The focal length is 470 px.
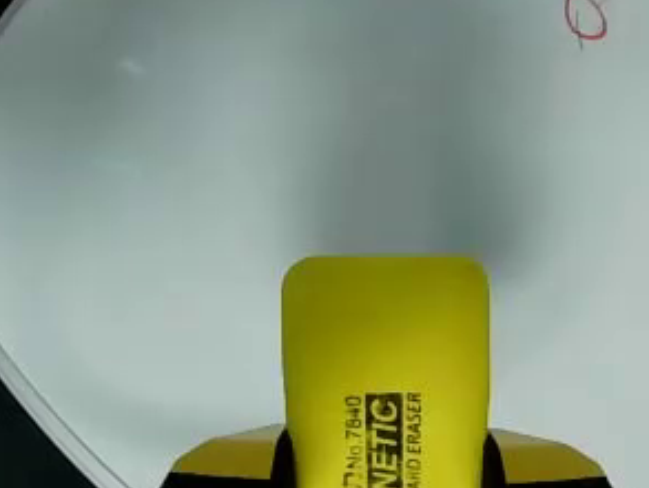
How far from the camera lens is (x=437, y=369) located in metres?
0.094

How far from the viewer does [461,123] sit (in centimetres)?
19.8

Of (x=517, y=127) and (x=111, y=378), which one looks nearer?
(x=517, y=127)

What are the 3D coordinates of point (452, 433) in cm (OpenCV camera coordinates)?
(2.6, 4.1, 9.1)

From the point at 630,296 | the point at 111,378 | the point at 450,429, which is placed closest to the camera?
the point at 450,429

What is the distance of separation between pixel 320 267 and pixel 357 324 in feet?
0.050

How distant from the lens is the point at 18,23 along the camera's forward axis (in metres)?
0.241

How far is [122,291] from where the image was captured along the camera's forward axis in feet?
0.712

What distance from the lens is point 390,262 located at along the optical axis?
102 millimetres

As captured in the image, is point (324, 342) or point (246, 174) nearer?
point (324, 342)

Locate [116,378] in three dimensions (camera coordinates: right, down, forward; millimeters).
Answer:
(-108, 68, 216)

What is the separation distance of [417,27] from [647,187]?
5.39 inches

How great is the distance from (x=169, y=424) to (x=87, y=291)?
0.258ft

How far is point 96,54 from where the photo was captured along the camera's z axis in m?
0.228

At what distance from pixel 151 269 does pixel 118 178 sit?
5.0cm

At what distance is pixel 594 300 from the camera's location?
18.6 centimetres

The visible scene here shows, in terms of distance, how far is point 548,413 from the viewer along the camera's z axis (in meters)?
0.187
